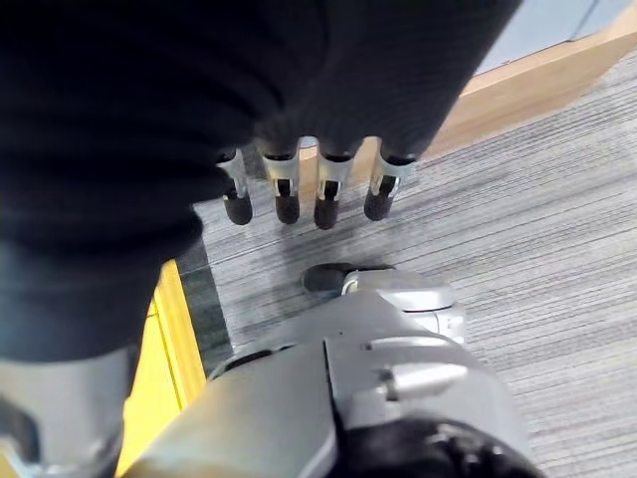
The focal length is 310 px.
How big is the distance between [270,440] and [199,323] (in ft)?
2.015

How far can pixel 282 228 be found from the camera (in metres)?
0.625

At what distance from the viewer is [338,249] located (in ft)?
1.951

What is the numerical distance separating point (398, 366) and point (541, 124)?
1.958 ft

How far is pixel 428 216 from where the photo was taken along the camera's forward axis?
0.557 m

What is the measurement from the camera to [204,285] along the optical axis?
0.662 metres

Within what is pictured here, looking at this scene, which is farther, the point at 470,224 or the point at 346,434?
the point at 470,224

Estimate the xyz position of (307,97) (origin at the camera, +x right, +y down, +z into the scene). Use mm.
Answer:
(1, -40, 80)

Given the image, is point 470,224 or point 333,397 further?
point 470,224

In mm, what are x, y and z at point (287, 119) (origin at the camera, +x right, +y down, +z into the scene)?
(-4, -38, 89)

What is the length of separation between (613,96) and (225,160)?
25.89 inches

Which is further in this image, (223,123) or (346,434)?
(346,434)

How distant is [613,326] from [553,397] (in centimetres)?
15.0

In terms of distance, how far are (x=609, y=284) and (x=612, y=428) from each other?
0.776 feet

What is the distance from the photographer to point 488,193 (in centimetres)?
53.5

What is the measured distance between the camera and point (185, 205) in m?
0.070

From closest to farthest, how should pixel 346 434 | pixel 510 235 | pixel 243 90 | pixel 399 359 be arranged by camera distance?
pixel 243 90 < pixel 346 434 < pixel 399 359 < pixel 510 235

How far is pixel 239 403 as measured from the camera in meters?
0.111

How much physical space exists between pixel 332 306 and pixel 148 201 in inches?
6.49

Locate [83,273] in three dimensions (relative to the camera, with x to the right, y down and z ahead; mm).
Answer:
(-42, 4, 60)

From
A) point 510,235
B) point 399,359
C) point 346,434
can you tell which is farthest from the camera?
point 510,235

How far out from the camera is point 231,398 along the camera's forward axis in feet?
0.381

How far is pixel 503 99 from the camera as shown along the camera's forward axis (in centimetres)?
40.8
